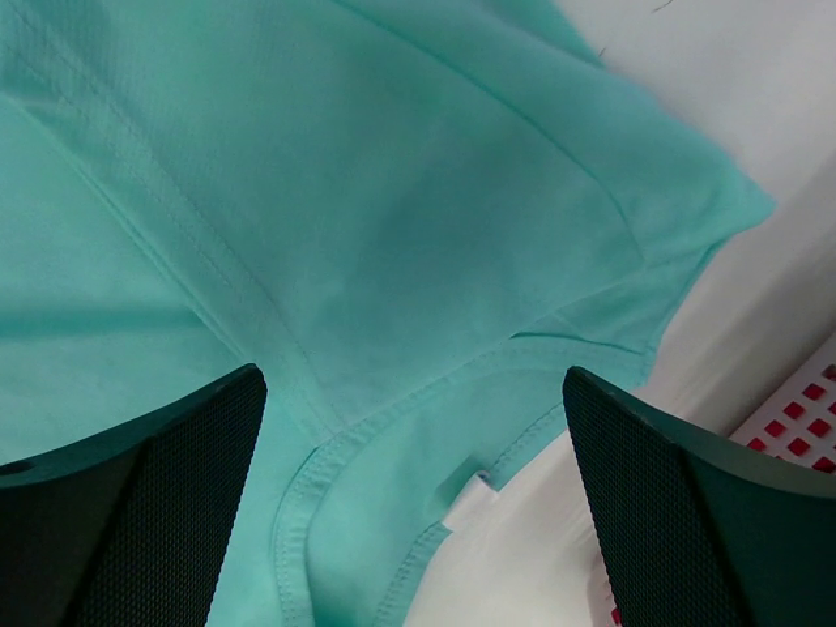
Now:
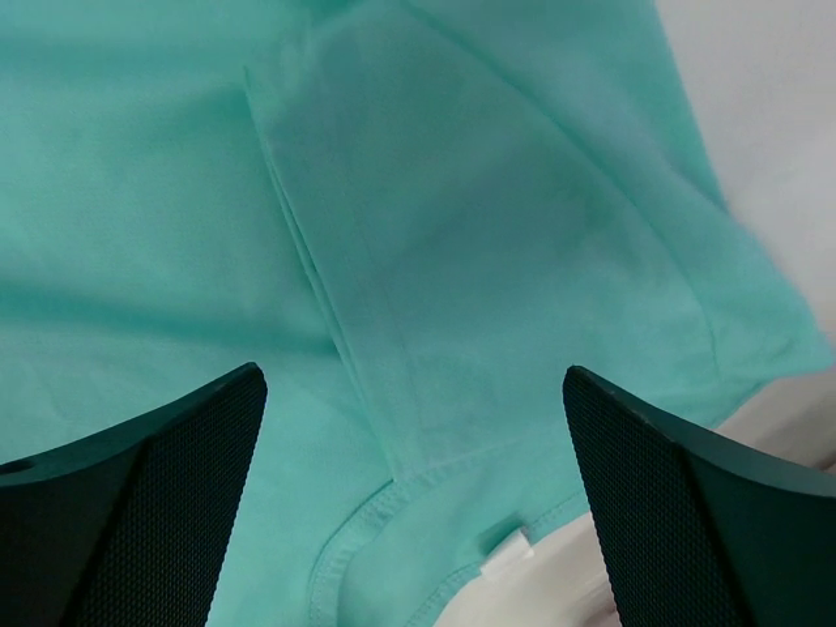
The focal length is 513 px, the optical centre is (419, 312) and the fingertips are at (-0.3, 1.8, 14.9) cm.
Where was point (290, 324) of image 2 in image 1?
[139, 299]
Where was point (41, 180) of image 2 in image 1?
out of view
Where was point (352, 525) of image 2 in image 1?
[290, 501]
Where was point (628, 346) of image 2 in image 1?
[536, 247]
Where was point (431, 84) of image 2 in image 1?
out of view
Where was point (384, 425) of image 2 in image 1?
[277, 385]
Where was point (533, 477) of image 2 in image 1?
[476, 414]
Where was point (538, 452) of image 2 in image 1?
[474, 386]
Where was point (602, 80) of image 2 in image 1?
out of view
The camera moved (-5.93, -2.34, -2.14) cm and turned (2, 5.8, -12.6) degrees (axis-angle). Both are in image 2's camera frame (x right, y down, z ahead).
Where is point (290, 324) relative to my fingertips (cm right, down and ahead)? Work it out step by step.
Match in image 1: (139, 299)
Lens distortion: small
With the camera's turn undone = (139, 299) rotated by (-2, -5.8, 12.6) degrees = (77, 246)
Parallax in x = 77 - 290 = -213 px
Pixels from centre = 77 - 419 = -342 px
Depth = (focal length * move right - pixels from centre * move ahead) / parallax = (513 * (-5.93) - (-342) * (-2.14)) / (-213) = (-3042.09 - 731.88) / (-213) = -3773.97 / (-213) = 17.7 cm
Right of the camera = (x - centre x) * depth / focal length = (290 - 419) * 17.7 / 513 = -4.5 cm
Down from the camera = (y - centre y) * depth / focal length = (324 - 312) * 17.7 / 513 = 0.4 cm
From the fingertips = (right, down, depth) - fingertips = (-4.5, 0.4, 17.7) - (-0.3, 1.8, 14.9) = (-4.2, -1.4, 2.8) cm
Is that point where the fingertips would close? no
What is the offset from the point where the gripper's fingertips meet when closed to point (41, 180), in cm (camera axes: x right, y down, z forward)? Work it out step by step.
Match in image 1: out of view, so can't triangulate
Depth ~ 14.4 cm
Right of the camera ~ -10.8 cm
Down from the camera ~ -3.8 cm
From the fingertips = (right, down, depth) - fingertips = (-10.8, -3.8, 14.4) - (-0.3, 1.8, 14.9) = (-10.5, -5.6, -0.5) cm
Is that point where the fingertips would close? no
